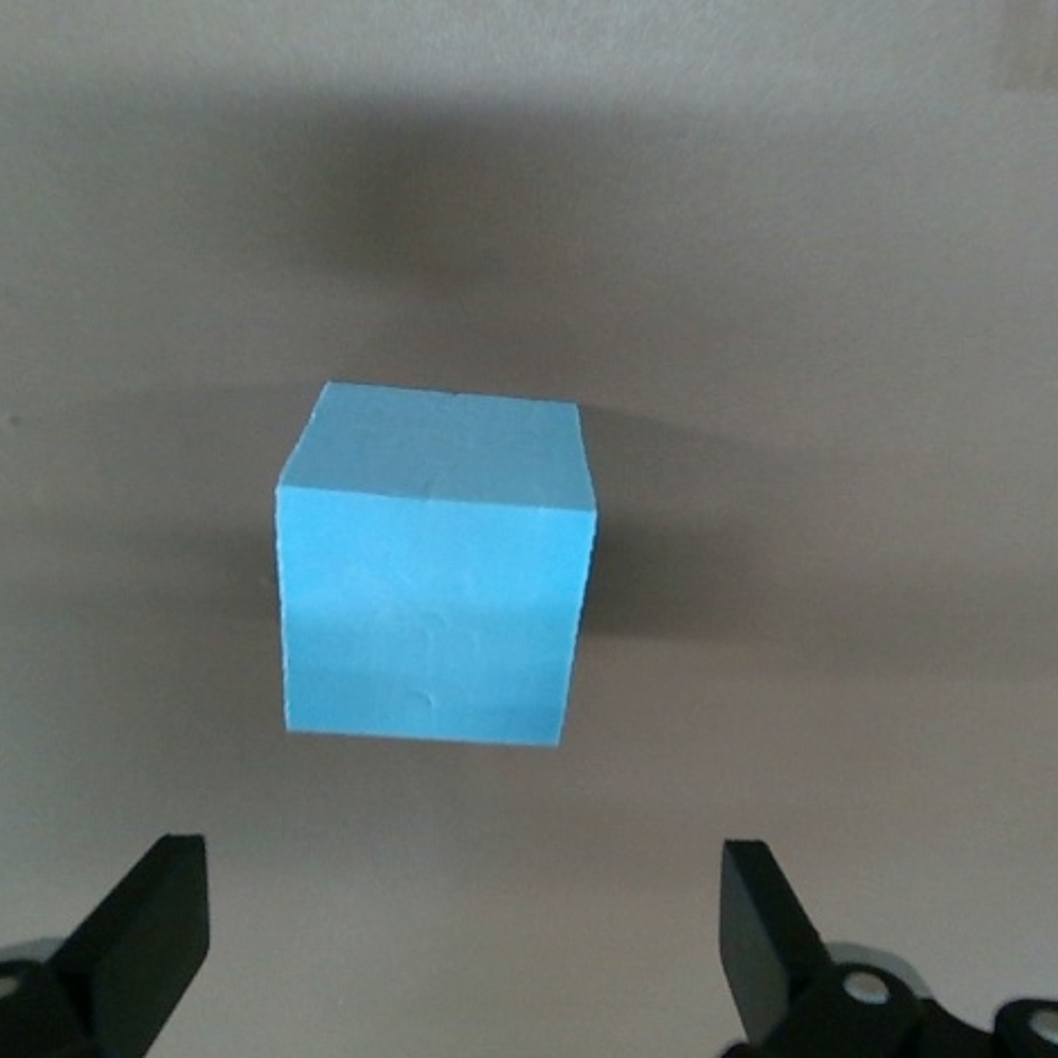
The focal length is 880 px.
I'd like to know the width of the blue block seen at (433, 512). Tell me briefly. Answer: That'd be about 2.4 inches.
